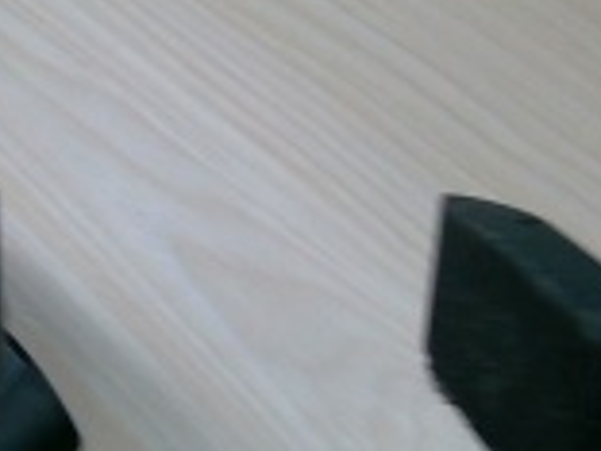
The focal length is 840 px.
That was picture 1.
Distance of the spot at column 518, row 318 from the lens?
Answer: Approximately 9cm.
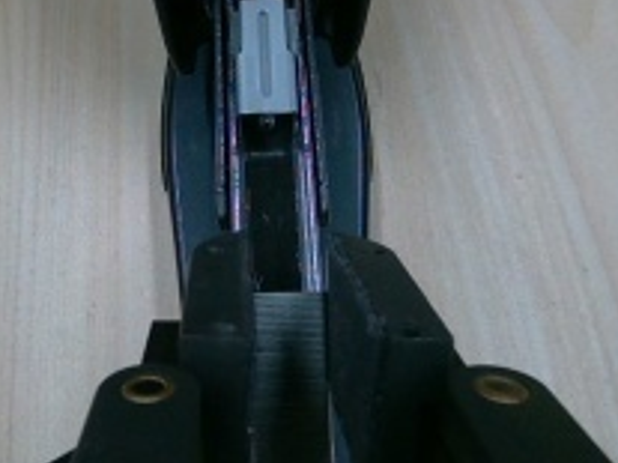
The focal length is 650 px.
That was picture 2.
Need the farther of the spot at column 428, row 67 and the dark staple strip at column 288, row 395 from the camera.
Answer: The spot at column 428, row 67.
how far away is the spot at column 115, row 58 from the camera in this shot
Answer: Approximately 18cm.
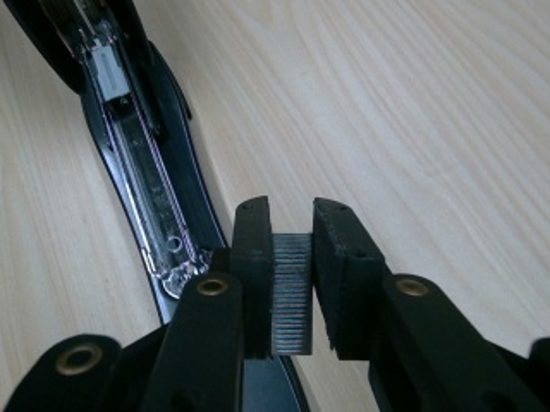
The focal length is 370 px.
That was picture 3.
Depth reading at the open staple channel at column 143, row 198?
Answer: Approximately 17cm.
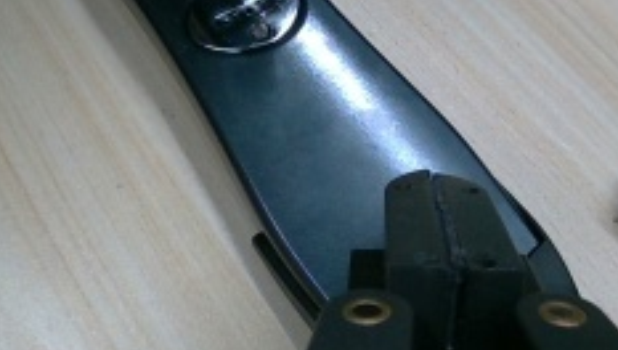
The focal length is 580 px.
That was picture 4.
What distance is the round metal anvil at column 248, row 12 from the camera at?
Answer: Approximately 14cm.
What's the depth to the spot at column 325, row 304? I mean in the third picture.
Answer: Approximately 8cm.
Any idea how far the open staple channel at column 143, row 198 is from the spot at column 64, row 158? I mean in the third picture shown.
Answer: Approximately 7cm.
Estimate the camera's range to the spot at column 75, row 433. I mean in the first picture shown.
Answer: Approximately 23cm.
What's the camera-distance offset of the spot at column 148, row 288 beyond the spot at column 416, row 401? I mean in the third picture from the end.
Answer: Approximately 9cm.
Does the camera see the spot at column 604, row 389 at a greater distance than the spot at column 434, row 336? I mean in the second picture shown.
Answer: Yes.
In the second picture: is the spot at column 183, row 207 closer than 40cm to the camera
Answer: Yes.
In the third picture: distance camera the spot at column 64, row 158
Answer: Approximately 20cm.
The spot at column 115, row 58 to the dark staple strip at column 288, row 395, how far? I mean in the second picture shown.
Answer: Approximately 13cm.
